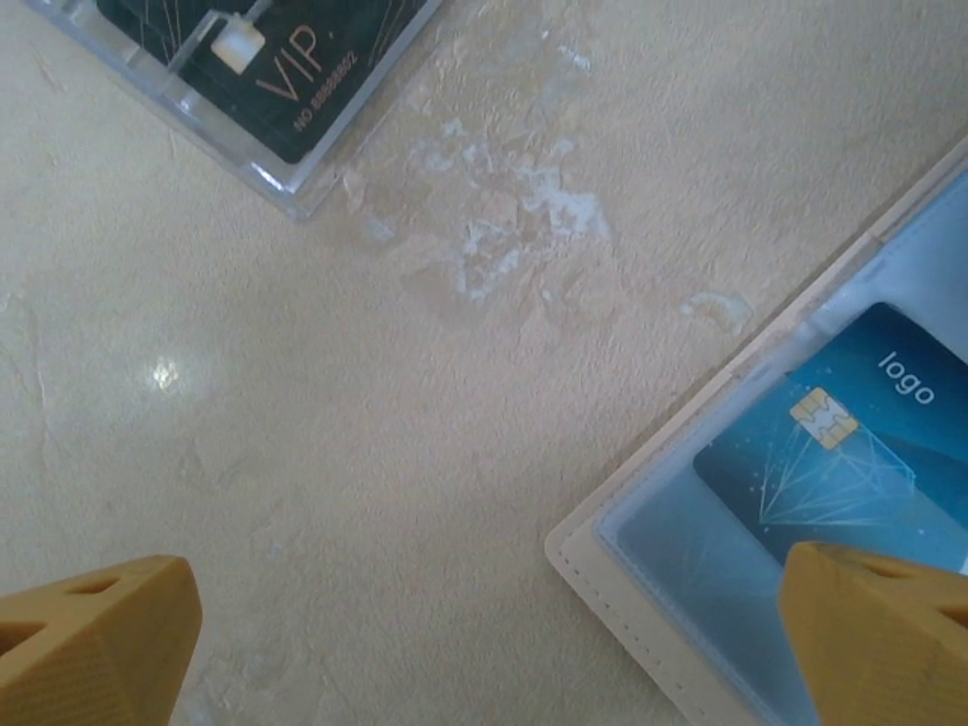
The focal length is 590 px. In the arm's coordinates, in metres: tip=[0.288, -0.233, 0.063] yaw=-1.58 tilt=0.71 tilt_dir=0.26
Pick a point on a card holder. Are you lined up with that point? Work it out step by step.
Card holder: at (643, 598)
Where the gripper would land if lowered vertically: (527, 548)
Offset right in the picture ≈ 0.026 m
Offset up in the picture ≈ -0.010 m
Picture right, in the arm's axes = (cos(yaw), sin(yaw)) = (cos(-1.58), sin(-1.58)) = (-0.009, -1.000)
Picture up, in the arm's axes = (-sin(yaw), cos(yaw)) = (1.000, -0.009)
Move = offset right · picture right + offset up · picture up = 0.026 · (-0.009, -1.000) + (-0.010) · (1.000, -0.009) = (-0.010, -0.026) m
New position = tip + move = (0.288, -0.233) + (-0.010, -0.026) = (0.278, -0.259) m
Distance to move = √((-0.010)² + (-0.026)²) = 0.028 m
Lined up (within 0.02 m)? 0.028 ≥ 0.02, so no
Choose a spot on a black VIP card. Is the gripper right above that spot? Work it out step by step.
Black VIP card: at (280, 68)
Where the gripper would land if lowered vertically: (527, 548)
Offset right in the picture ≈ -0.056 m
Offset up in the picture ≈ 0.116 m
Picture right, in the arm's axes = (cos(yaw), sin(yaw)) = (cos(-1.58), sin(-1.58)) = (-0.009, -1.000)
Picture up, in the arm's axes = (-sin(yaw), cos(yaw)) = (1.000, -0.009)
Move = offset right · picture right + offset up · picture up = -0.056 · (-0.009, -1.000) + 0.116 · (1.000, -0.009) = (0.117, 0.055) m
New position = tip + move = (0.288, -0.233) + (0.117, 0.055) = (0.405, -0.178) m
Distance to move = √(0.117² + 0.055²) = 0.129 m
Lined up (within 0.02 m)? 0.129 ≥ 0.02, so no
